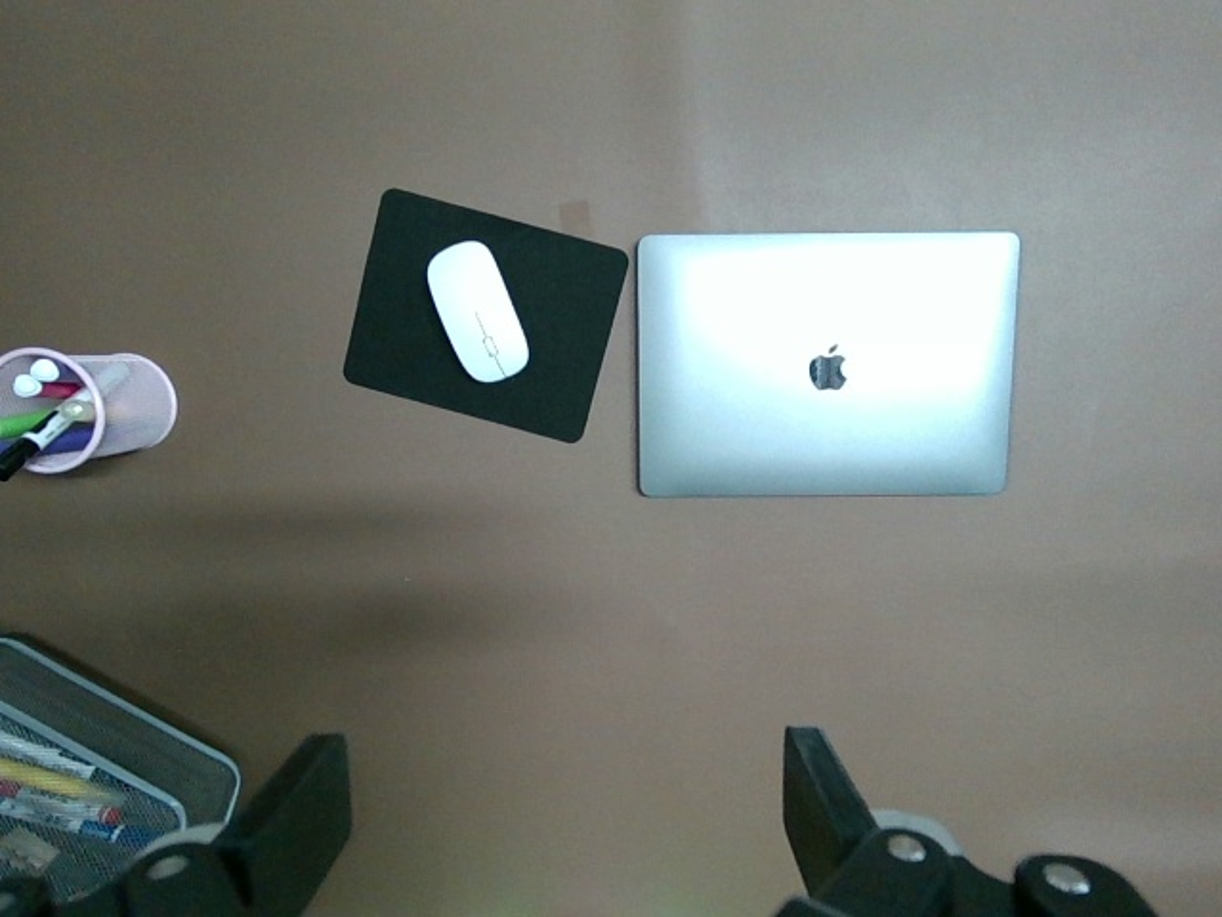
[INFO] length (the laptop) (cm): 30.1
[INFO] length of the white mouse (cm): 11.0
